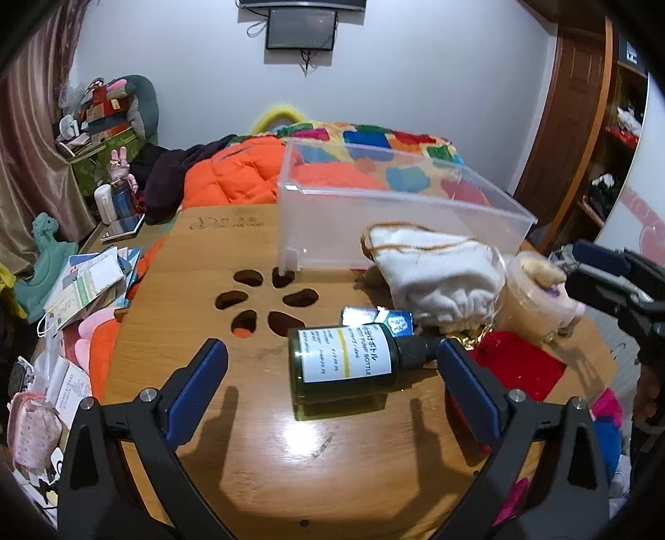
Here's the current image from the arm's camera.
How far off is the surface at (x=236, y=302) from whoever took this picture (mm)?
It's 188 mm away.
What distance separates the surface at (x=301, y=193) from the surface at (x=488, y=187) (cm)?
~25.3 cm
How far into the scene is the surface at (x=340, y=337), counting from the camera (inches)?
The depth is 4.7 in.
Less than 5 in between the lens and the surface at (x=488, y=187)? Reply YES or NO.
NO
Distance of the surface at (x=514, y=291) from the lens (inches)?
About 5.4 in from the camera.
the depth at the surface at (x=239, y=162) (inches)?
Approximately 14.6 in.
